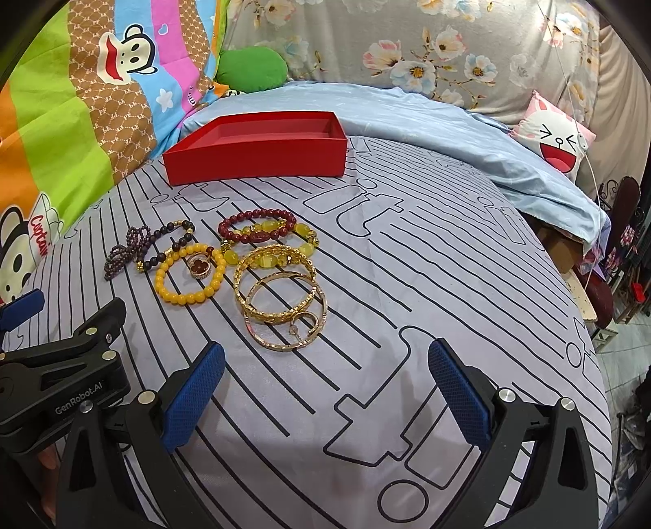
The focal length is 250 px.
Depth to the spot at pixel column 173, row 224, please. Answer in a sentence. Measured from the camera, the spot at pixel column 173, row 224 is 0.22 m away.
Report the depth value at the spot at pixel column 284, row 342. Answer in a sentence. The camera depth at the spot at pixel column 284, row 342 is 0.15 m.
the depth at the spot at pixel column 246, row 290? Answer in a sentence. The distance between the camera and the spot at pixel column 246, row 290 comes out to 0.17 m.
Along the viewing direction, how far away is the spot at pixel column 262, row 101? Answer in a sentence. In camera coordinates, the spot at pixel column 262, row 101 has a depth of 0.60 m.
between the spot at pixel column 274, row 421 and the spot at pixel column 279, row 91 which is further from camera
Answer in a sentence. Of the spot at pixel column 274, row 421 and the spot at pixel column 279, row 91, the camera is farther from the spot at pixel column 279, row 91.
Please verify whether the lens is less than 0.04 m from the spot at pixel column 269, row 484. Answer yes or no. no
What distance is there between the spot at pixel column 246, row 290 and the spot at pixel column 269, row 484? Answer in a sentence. A straight line from the spot at pixel column 246, row 290 to the spot at pixel column 269, row 484 would be 0.13 m long.
